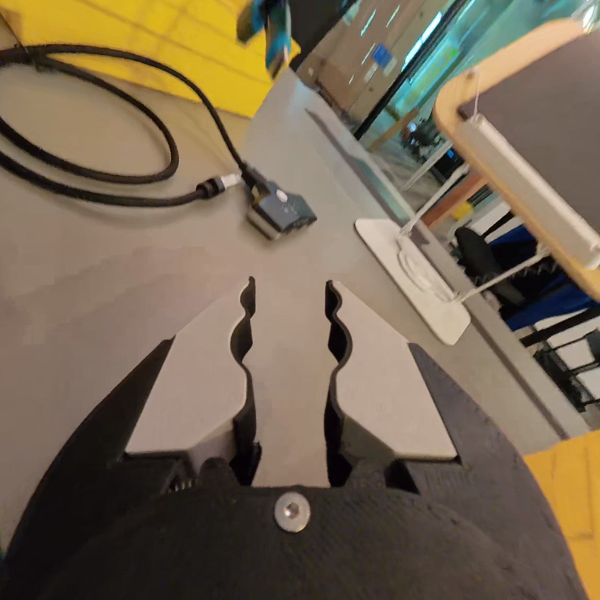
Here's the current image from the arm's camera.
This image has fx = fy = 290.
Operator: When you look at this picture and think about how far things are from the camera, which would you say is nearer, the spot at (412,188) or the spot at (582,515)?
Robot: the spot at (582,515)
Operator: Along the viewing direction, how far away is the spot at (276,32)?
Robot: 0.160 m
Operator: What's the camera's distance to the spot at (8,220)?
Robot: 0.155 m
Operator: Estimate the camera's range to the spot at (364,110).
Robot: 3.777 m
